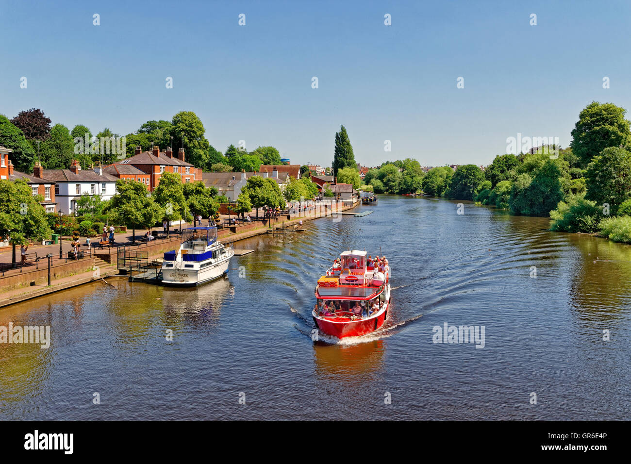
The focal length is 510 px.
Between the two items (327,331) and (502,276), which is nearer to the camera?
(327,331)

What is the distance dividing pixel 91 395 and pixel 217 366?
19.4 feet

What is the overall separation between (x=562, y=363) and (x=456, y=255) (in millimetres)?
30741

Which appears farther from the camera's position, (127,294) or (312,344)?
(127,294)

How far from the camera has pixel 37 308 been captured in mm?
33656

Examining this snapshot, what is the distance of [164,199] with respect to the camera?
189ft

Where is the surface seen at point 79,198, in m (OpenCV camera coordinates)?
(-30.41, -4.34, 65.38)

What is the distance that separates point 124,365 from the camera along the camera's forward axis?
25297 mm

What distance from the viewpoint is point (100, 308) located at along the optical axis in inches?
1356

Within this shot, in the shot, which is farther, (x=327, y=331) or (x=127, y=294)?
(x=127, y=294)

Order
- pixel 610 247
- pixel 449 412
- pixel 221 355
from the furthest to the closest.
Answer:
pixel 610 247, pixel 221 355, pixel 449 412

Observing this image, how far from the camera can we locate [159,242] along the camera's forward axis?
52.8 meters

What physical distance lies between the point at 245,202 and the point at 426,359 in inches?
2113

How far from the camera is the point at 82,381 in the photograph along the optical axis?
926 inches

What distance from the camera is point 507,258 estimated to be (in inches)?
2112

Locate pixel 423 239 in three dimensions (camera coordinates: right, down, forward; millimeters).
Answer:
(14786, 1035, 69812)

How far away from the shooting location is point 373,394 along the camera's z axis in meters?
22.8

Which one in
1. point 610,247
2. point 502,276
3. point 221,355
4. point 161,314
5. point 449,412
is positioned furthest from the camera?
point 610,247

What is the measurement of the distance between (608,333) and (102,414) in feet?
92.2

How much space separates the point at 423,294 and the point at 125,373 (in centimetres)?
2329

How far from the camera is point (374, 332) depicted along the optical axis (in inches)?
1201

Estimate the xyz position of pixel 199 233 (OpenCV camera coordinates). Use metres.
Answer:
(-10.84, 0.16, 47.34)
